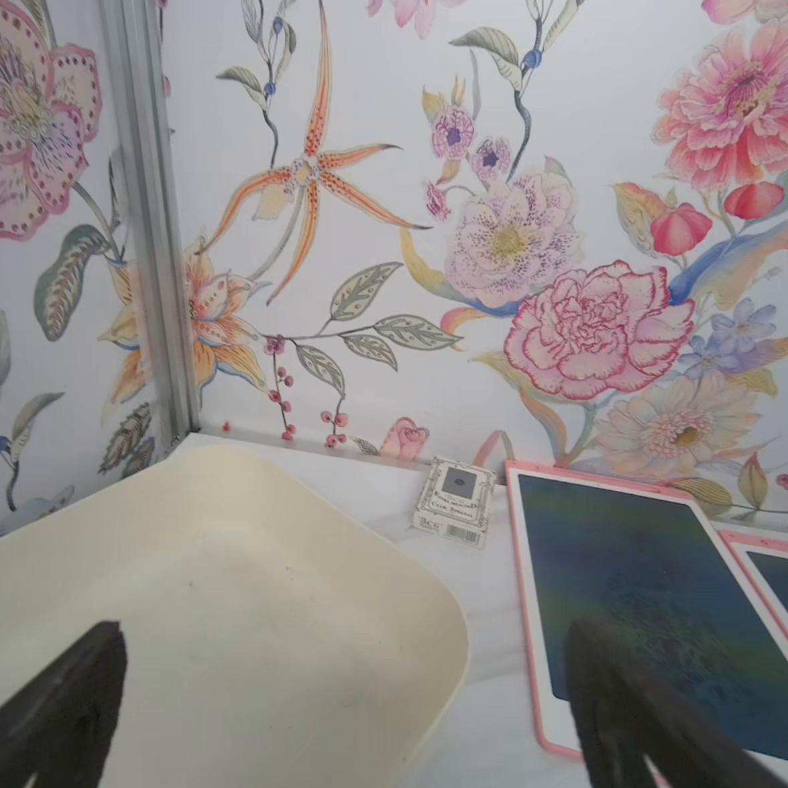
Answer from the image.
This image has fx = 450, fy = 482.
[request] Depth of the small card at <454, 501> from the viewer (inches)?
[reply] 16.5 in
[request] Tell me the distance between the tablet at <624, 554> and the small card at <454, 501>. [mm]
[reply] 149 mm
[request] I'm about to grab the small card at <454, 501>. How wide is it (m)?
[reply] 0.062 m
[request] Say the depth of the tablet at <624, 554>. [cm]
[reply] 39.2 cm
